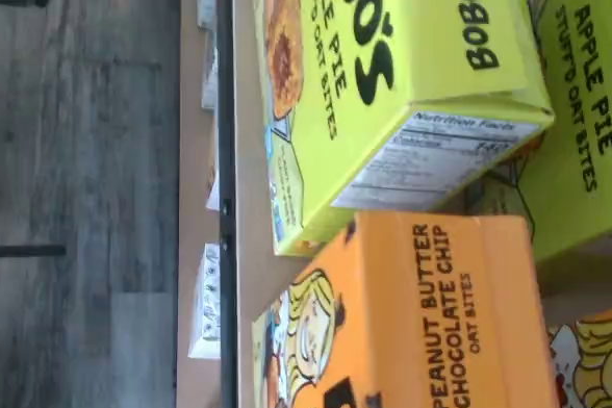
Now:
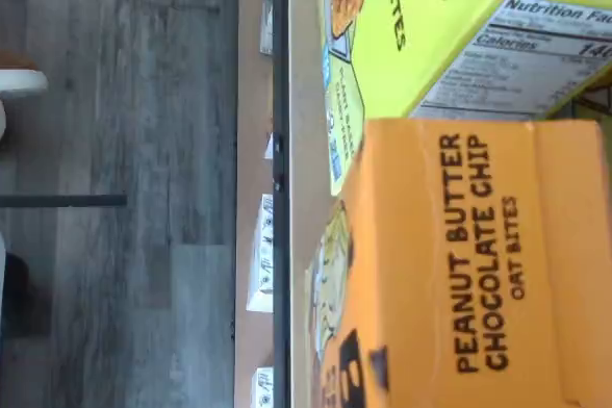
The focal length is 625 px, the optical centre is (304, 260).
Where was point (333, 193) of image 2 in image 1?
[276, 252]
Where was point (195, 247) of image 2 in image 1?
[136, 295]
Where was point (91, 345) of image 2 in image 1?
[27, 397]
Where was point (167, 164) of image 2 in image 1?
[108, 214]
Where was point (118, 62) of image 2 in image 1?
[59, 115]
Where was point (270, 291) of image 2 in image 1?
[213, 339]
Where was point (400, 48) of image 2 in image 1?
[332, 138]
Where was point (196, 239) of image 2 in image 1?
[137, 288]
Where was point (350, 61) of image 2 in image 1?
[290, 141]
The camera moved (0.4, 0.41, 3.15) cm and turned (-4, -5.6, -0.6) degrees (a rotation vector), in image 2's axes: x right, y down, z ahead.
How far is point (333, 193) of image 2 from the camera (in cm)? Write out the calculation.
In image 1: (276, 252)
Lens distortion: small
Corrected for the turn = (276, 252) rotated by (4, 5.6, 0.6) degrees = (337, 208)
Shift in y = 208 - 193 = 15 px
Pixels from centre = 208 - 260 = -52 px
Depth = (focal length * move down - pixels from centre * move ahead) / shift = (625 * 0.41 - (-52) * 3.15) / 15 = (256.25 - (-163.8)) / 15 = 420.05 / 15 = 28.0 cm
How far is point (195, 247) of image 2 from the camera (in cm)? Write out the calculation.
In image 1: (136, 295)
Lens distortion: small
Corrected for the turn = (136, 295) rotated by (4, 5.6, 0.6) degrees = (200, 250)
Shift in x = 200 - 195 = 5 px, too small to triangulate
Estimated depth: about 100.8 cm
